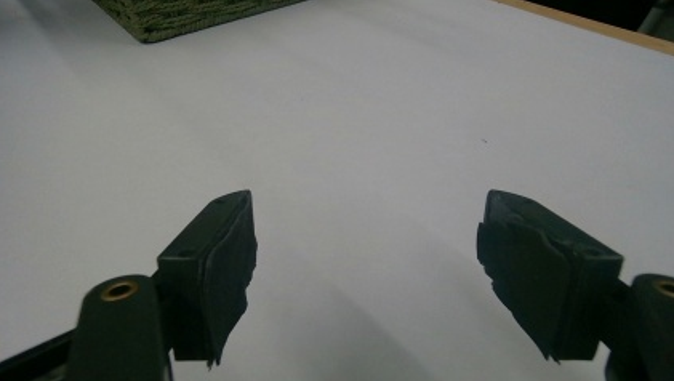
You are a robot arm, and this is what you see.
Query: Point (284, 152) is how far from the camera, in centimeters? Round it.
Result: Point (284, 152) has a depth from the camera of 20 centimeters.
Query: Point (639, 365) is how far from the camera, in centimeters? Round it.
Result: Point (639, 365) has a depth from the camera of 6 centimeters.
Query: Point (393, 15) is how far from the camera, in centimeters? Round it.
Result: Point (393, 15) has a depth from the camera of 35 centimeters.
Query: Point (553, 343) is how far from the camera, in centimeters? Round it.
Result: Point (553, 343) has a depth from the camera of 7 centimeters.
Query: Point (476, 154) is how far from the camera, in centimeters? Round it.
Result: Point (476, 154) has a depth from the camera of 20 centimeters.
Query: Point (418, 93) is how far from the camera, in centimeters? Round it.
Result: Point (418, 93) has a depth from the camera of 25 centimeters.
